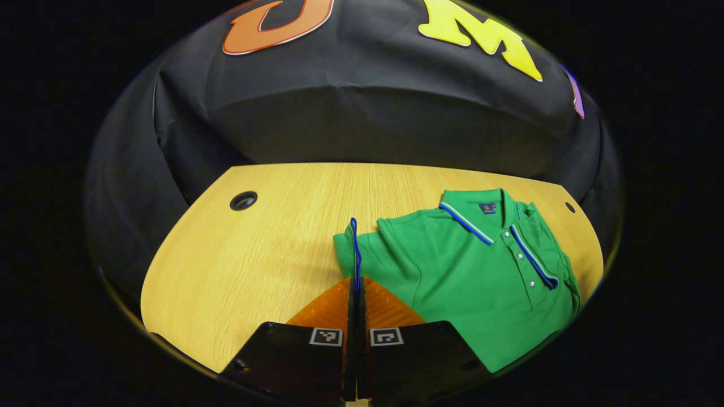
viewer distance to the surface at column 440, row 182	31.4 centimeters.
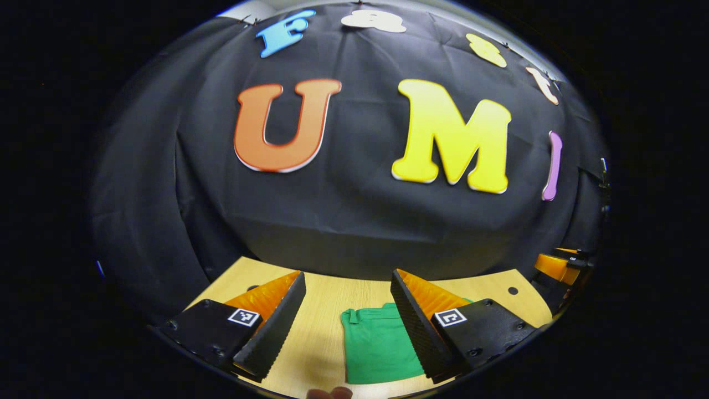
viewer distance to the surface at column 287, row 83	33.2 centimeters.
